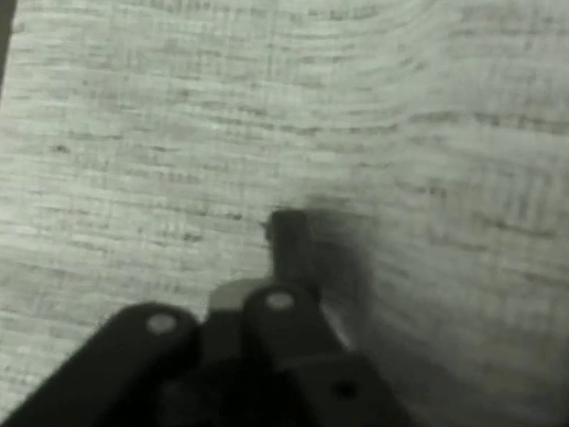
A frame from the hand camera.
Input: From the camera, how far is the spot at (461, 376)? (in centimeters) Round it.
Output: Its depth is about 12 cm.
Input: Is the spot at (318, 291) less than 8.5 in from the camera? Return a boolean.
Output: true
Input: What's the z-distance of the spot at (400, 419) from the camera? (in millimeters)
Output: Somewhere near 94 mm.
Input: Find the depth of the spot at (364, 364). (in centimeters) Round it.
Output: That's 10 cm.
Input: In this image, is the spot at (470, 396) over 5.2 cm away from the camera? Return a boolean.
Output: true
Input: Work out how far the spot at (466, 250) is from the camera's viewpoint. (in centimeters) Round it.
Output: Maybe 12 cm.
